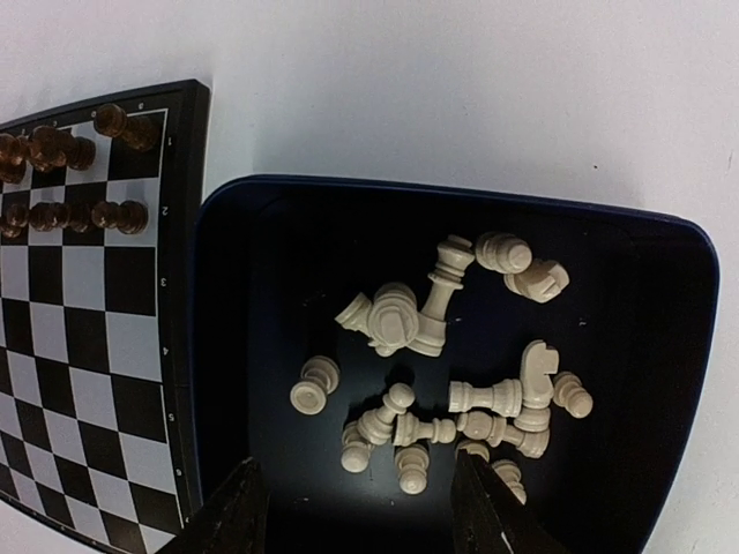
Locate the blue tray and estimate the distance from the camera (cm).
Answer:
(289, 248), 17.0 cm

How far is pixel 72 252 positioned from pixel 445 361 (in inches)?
7.53

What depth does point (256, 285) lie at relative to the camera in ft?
0.565

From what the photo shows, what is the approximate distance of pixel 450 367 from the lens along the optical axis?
169mm

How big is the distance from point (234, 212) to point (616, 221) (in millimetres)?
135

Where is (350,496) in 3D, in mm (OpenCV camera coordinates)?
(-5, 109, 178)

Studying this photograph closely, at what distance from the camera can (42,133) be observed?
127 millimetres

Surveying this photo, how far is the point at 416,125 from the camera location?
0.164 meters

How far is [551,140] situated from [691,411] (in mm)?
129

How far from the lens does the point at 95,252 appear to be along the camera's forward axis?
16.5 cm

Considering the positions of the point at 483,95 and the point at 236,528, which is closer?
the point at 236,528

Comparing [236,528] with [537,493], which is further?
[537,493]

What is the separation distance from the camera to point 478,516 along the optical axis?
71 mm

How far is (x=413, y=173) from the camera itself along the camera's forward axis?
0.543 feet

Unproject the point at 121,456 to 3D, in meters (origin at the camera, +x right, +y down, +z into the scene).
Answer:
(-0.130, 0.097, 0.173)

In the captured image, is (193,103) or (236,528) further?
(193,103)

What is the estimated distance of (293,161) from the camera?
0.169 metres

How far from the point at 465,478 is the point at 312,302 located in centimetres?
10.6
